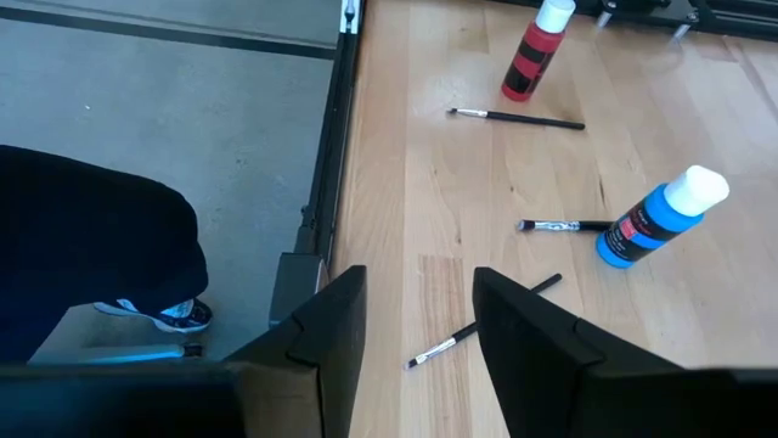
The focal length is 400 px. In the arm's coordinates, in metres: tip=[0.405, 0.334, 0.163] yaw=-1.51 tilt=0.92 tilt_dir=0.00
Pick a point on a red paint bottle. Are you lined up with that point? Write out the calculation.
Red paint bottle: at (543, 34)
Spot straight below the gripper: (382, 385)
Offset right in the picture: about 0.135 m
Offset up in the picture: about 0.278 m
Picture right, in the arm's axes = (cos(yaw), sin(yaw)) = (cos(-1.51), sin(-1.51)) = (0.061, -0.998)
Picture up, in the arm's axes = (-sin(yaw), cos(yaw)) = (0.998, 0.061)
Move = offset right * picture right + offset up * picture up = 0.135 * (0.061, -0.998) + 0.278 * (0.998, 0.061) = (0.286, -0.118) m
New position = tip + move = (0.405, 0.334) + (0.286, -0.118) = (0.691, 0.216) m
Length of the move = sqrt(0.286^2 + (-0.118)^2) = 0.309 m
Lined up (within 0.02 m)? 0.309 >= 0.02, so no
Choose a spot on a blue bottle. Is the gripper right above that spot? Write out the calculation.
Blue bottle: at (669, 212)
Spot straight below the gripper: (382, 385)
Offset right in the picture: about 0.187 m
Offset up in the picture: about 0.100 m
Picture right, in the arm's axes = (cos(yaw), sin(yaw)) = (cos(-1.51), sin(-1.51)) = (0.061, -0.998)
Picture up, in the arm's axes = (-sin(yaw), cos(yaw)) = (0.998, 0.061)
Move = offset right * picture right + offset up * picture up = 0.187 * (0.061, -0.998) + 0.100 * (0.998, 0.061) = (0.111, -0.181) m
New position = tip + move = (0.405, 0.334) + (0.111, -0.181) = (0.516, 0.153) m
Length of the move = sqrt(0.111^2 + (-0.181)^2) = 0.212 m
Lined up (within 0.02 m)? 0.212 >= 0.02, so no
